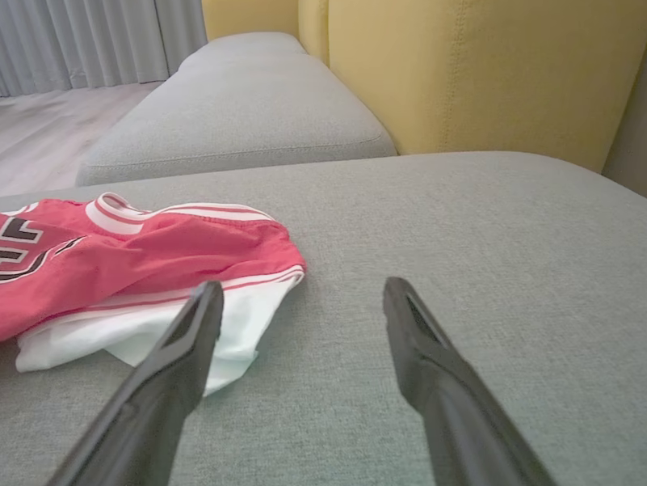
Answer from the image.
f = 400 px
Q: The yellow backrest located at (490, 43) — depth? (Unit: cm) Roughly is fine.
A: Approximately 55 cm
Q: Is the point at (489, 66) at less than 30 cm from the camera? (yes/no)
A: No
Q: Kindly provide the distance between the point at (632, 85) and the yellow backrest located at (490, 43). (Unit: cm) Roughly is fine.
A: Approximately 24 cm
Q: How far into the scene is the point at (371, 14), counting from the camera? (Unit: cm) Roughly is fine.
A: Approximately 89 cm
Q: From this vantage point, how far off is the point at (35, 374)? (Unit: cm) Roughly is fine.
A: Approximately 20 cm
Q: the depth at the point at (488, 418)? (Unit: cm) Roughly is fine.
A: Approximately 7 cm
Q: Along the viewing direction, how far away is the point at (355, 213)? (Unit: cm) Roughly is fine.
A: Approximately 34 cm
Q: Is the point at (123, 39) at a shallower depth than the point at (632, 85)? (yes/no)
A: No
